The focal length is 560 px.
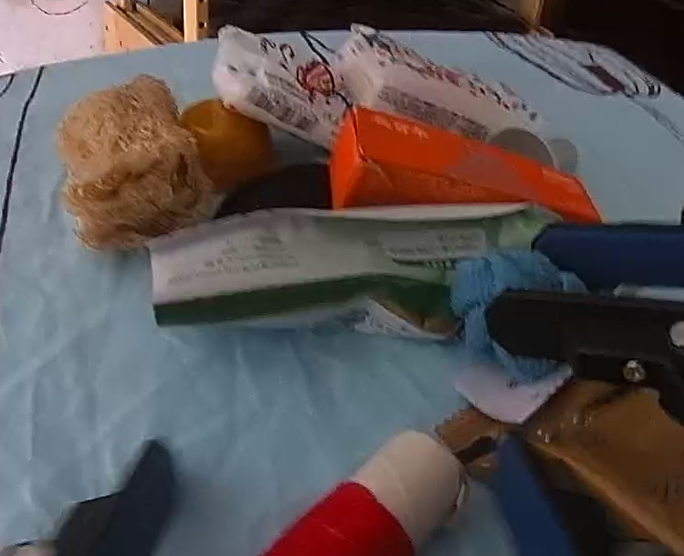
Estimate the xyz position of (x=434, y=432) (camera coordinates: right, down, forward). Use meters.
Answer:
(0.023, 0.039, 0.136)

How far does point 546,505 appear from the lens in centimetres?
8.9

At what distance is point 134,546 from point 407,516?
0.169ft

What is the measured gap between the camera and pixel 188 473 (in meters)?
0.120

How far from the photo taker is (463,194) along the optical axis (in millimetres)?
161

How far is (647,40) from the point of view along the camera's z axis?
1907mm

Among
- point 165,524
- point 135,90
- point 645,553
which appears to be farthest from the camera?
point 135,90

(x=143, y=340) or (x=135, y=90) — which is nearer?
(x=143, y=340)

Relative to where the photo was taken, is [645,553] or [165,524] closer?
[645,553]

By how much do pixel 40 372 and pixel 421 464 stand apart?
0.102 metres

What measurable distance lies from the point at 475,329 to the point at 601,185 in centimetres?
14.0

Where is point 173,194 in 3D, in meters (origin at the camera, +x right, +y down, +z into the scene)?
(-0.051, -0.026, 0.165)

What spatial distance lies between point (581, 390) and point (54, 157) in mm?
210

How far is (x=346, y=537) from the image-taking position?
94 mm

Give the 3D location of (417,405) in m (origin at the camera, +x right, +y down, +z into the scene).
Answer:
(0.020, 0.033, 0.142)

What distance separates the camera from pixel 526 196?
0.550ft

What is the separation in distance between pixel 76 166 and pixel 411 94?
4.81 inches

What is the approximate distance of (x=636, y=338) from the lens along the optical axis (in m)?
0.102

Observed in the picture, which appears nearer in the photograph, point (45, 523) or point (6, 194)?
point (45, 523)

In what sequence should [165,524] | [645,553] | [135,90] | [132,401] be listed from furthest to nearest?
[135,90] → [132,401] → [165,524] → [645,553]

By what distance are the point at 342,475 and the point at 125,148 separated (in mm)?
119

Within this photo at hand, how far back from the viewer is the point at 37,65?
124.8 cm

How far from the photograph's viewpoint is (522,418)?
5.13 inches
